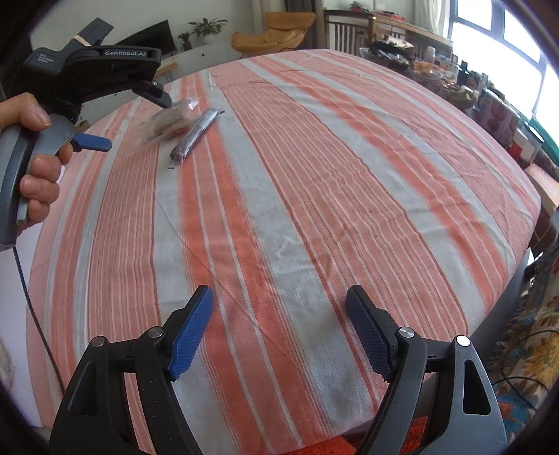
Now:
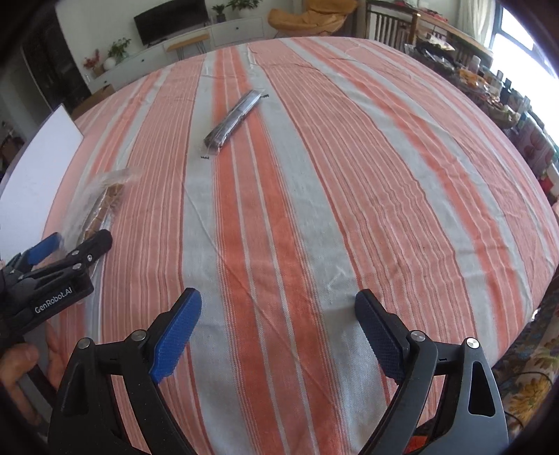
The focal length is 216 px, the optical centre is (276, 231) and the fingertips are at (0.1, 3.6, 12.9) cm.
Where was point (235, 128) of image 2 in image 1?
[196, 141]
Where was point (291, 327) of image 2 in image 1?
[247, 293]
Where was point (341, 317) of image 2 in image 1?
[292, 279]
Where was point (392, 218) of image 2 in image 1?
[335, 191]
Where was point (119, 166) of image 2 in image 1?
[100, 187]
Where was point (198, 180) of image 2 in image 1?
[166, 187]
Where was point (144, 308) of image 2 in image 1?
[124, 298]
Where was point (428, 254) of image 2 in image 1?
[376, 216]
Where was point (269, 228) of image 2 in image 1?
[224, 214]
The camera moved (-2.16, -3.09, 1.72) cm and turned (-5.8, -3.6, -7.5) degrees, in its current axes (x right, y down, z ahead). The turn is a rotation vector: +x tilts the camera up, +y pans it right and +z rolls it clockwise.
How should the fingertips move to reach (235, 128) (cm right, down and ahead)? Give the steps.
In image 1: (196, 141)
Lens distortion: too large to triangulate
Estimated depth ≈ 19.4 cm
Right of the camera ≈ -4.1 cm
Down from the camera ≈ -10.3 cm
Offset = (right, down, depth) - fingertips = (-4.1, -10.3, 19.4) - (0.1, 3.6, 12.9) = (-4.2, -13.9, 6.5) cm
Is that point where the fingertips would close? no
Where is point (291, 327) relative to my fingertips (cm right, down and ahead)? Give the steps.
In image 1: (247, 293)
Lens distortion: small
With the camera's turn undone = (247, 293) rotated by (5.8, 3.6, 7.5) degrees = (255, 266)
Disparity in y = 266 - 327 = -61 px
Pixels from centre = 266 - 231 = 35 px
Depth = (focal length * move down - pixels from centre * move ahead) / disparity = (216 * (-3.09) - 35 * 1.72) / (-61) = (-667.44 - 60.2) / (-61) = -727.64 / (-61) = 11.9 cm
Right of the camera ≈ 0.9 cm
Down from the camera ≈ 5.7 cm
Offset = (right, down, depth) - fingertips = (0.9, 5.7, 11.9) - (0.1, 3.6, 12.9) = (0.8, 2.1, -1.0) cm
Is that point where the fingertips would close? maybe
